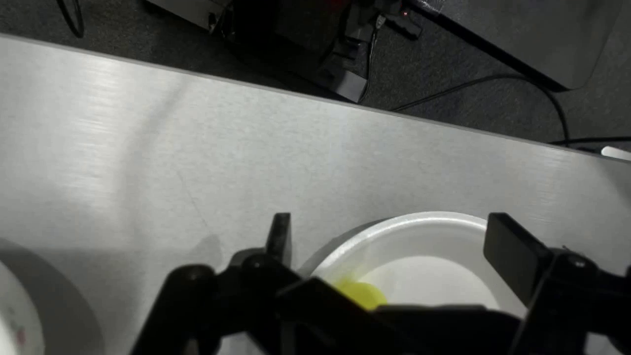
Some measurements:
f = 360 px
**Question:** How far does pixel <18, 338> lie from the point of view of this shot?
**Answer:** 169 mm.

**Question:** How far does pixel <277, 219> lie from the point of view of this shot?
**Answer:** 146 mm.

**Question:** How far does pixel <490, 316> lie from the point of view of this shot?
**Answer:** 94 mm.

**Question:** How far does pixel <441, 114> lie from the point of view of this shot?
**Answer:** 1075 mm.

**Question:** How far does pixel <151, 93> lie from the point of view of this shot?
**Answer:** 232 mm.

